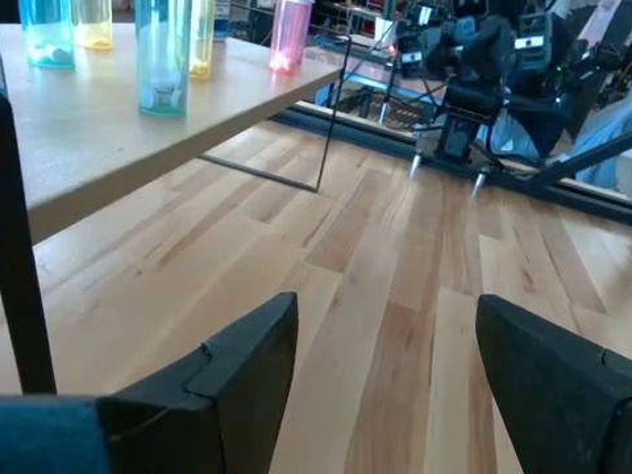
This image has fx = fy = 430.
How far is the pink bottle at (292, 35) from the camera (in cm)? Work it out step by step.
Physical size: about 2.8 cm
Edges: (272, 32), (306, 38)
Size in pixels = sqrt((306 - 272)^2 + (38 - 32)^2) = 35 px
Depth = focal length * physical size / size in pixels = 430 * 2.8 / 35 = 34.4 cm
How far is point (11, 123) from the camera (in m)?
0.10
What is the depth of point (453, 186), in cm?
65.2
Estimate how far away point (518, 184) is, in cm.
69.1
